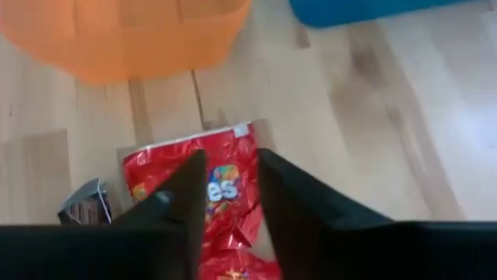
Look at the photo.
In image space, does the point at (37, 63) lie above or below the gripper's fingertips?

above

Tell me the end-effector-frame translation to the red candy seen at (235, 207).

right 3 mm, down 55 mm, forward 46 mm

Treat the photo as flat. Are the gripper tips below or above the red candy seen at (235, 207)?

above

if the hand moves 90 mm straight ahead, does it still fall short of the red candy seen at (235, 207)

no

